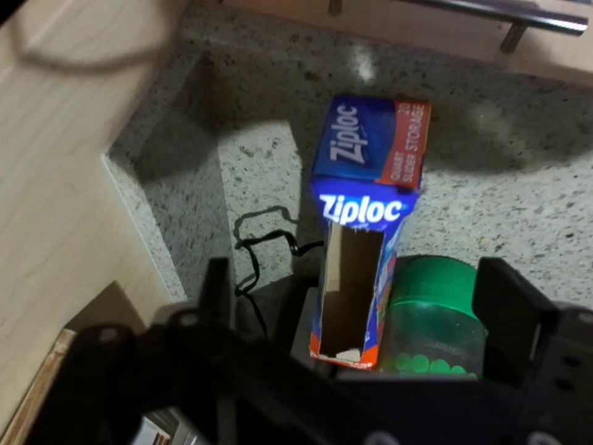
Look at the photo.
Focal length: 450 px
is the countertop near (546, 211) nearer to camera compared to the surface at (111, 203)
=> No
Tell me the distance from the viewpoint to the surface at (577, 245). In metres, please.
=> 0.371 m
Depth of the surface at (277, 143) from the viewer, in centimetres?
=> 35.8 cm
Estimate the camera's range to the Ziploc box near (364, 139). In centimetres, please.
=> 27.3 cm
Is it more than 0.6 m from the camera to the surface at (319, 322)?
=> No
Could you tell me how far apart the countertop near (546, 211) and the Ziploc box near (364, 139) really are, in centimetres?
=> 16.8 cm
